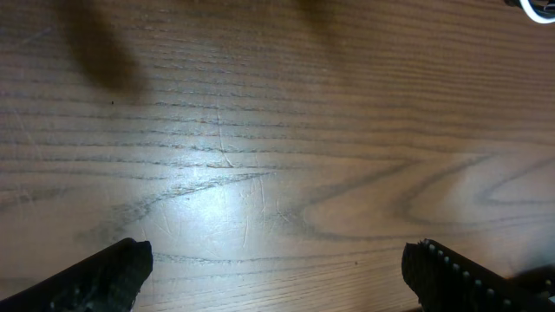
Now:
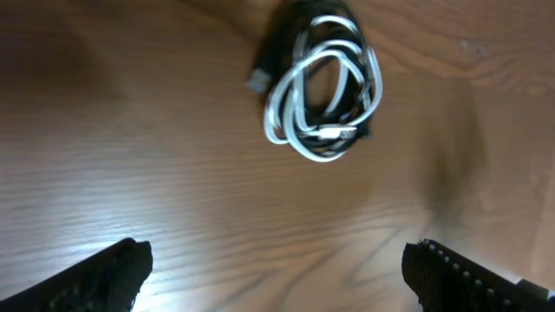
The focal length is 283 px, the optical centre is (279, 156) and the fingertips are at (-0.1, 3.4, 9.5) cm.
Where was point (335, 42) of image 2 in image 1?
out of view
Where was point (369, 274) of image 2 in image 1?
[508, 196]
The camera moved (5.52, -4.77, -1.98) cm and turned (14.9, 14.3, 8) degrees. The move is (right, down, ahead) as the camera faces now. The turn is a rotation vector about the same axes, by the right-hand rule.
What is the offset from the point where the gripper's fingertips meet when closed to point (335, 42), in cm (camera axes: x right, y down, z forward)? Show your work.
Same point in image 1: out of view, so can't triangulate
Depth ≈ 19.6 cm
Right of the camera = (x - centre x) × depth / focal length = (335 - 279) × 19.6 / 283 = 3.9 cm
Down from the camera = (y - centre y) × depth / focal length = (42 - 156) × 19.6 / 283 = -7.9 cm
From the fingertips = (right, down, depth) - fingertips = (3.9, -7.9, 19.6) - (-0.1, 3.4, 9.5) = (4.0, -11.3, 10.1) cm
Would closing now pinch that exact spot? no
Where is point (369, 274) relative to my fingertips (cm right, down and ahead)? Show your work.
Same point in image 1: (508, 196)
Lens distortion: small
With the camera's turn undone = (508, 196) rotated by (-14.9, -14.3, -8) degrees = (425, 238)
Parallax in x = 425 - 369 = 56 px
Pixels from centre = 425 - 279 = 146 px
Depth = (focal length × move right - pixels from centre × move ahead) / parallax = (283 × 5.52 - 146 × (-1.98)) / 56 = (1562.16 - (-289.08)) / 56 = 1851.24 / 56 = 33.1 cm
Right of the camera ≈ 10.6 cm
Down from the camera ≈ 13.9 cm
From the fingertips = (right, down, depth) - fingertips = (10.6, 13.9, 33.1) - (-0.1, 3.4, 9.5) = (10.7, 10.5, 23.6) cm
Would closing now pinch that exact spot? no
